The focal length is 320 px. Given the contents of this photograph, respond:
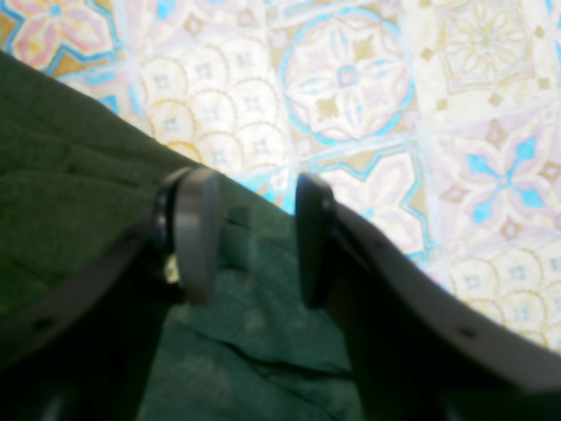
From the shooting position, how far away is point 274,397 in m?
0.214

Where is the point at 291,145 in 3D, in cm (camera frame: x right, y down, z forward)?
(0.7, -4.2, 20.7)

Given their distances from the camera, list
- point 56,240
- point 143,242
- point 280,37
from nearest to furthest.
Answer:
point 143,242
point 56,240
point 280,37

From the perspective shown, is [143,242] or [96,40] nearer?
[143,242]

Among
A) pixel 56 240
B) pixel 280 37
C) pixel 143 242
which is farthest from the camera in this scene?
pixel 280 37

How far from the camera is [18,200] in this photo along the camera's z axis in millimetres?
165

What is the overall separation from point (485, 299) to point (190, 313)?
195 mm

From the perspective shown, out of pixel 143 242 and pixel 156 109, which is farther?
pixel 156 109

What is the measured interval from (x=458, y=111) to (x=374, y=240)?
173 mm

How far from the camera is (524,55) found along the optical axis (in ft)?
0.710

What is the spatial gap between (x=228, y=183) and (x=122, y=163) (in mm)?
65

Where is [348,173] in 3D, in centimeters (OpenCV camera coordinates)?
(4.3, -2.4, 21.2)

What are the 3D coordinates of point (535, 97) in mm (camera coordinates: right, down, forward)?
(161, -72, 219)

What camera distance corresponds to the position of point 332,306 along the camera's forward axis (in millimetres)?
95

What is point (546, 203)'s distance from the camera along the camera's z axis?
8.81 inches

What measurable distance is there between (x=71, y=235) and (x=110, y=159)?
4.9 cm

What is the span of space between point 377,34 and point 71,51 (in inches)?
7.67

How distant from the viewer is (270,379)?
214mm

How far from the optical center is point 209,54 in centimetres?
20.0

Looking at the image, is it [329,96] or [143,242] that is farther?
[329,96]

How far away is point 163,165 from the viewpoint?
0.647 ft

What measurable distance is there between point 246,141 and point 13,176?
0.136m

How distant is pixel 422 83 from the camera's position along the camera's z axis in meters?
0.212
